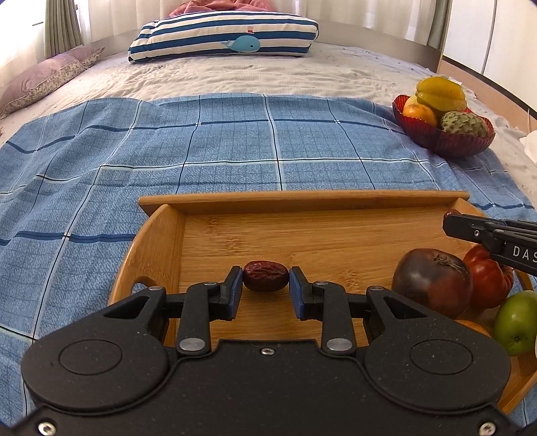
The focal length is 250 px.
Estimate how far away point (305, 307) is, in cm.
9.6
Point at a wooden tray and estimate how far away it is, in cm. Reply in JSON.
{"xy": [161, 241], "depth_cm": 18.0}
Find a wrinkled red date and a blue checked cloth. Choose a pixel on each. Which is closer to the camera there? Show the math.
Wrinkled red date: pixel (264, 276), depth ≈ 15.2 cm
Blue checked cloth: pixel (234, 144), depth ≈ 31.4 cm
Depths: 15.2 < 31.4
Closer to the camera: wrinkled red date
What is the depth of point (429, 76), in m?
0.892
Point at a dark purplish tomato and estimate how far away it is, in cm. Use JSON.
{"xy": [433, 281], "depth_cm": 12.9}
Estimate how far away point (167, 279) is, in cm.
16.7
